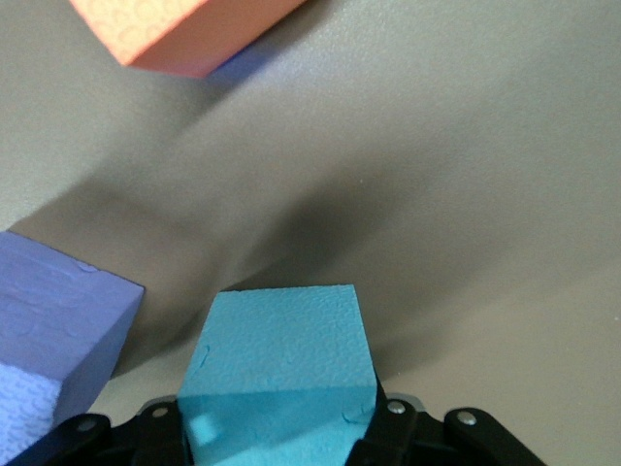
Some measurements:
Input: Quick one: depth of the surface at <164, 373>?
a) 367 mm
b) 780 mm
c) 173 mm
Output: c) 173 mm
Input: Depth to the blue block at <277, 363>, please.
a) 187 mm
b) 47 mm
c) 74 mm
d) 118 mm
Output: d) 118 mm
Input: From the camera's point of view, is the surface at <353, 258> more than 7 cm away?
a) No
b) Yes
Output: b) Yes
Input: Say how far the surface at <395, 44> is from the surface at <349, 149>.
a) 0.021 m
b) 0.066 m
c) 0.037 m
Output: c) 0.037 m
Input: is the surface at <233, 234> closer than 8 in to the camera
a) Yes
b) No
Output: a) Yes
